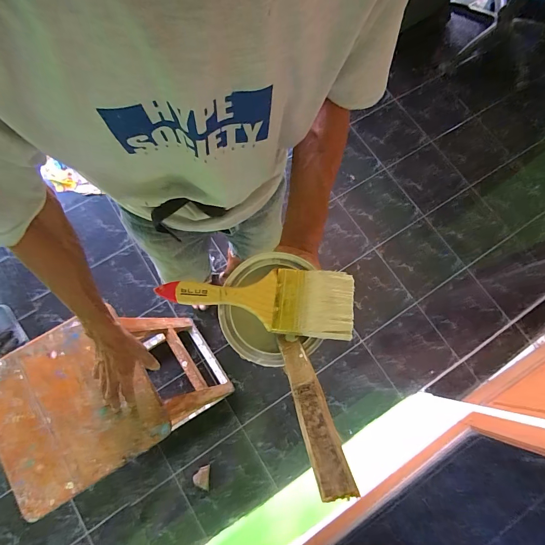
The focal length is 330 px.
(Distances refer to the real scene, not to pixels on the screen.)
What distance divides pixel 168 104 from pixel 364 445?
1.40 metres

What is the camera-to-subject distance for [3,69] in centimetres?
20.3

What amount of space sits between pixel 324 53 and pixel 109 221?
138.8 cm

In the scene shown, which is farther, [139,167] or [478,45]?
[478,45]

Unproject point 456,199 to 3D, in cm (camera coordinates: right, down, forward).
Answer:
(93.7, -37.4, 166.0)

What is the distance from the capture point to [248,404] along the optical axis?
4.289 feet

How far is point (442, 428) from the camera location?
3.867 feet

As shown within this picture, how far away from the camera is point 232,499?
1.24 metres

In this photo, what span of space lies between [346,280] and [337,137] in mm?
232

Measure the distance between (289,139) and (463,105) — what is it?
7.397 ft

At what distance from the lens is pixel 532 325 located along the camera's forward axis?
143.5cm

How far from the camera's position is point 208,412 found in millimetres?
1305

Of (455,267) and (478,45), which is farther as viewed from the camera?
(478,45)

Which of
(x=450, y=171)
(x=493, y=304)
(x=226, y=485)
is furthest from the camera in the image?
(x=450, y=171)

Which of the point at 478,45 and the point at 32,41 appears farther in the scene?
the point at 478,45

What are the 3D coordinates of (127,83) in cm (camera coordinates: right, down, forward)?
(-10.2, -13.3, 22.9)

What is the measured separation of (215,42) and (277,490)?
4.543 ft

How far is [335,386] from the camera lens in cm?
137.0

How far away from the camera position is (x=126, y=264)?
4.607 feet

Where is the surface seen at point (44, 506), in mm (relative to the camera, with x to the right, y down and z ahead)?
(-411, 421, 587)

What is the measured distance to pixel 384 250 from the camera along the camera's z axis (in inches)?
60.13

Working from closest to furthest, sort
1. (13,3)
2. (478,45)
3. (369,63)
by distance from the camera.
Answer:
(13,3), (369,63), (478,45)

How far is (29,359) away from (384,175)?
1.56 metres
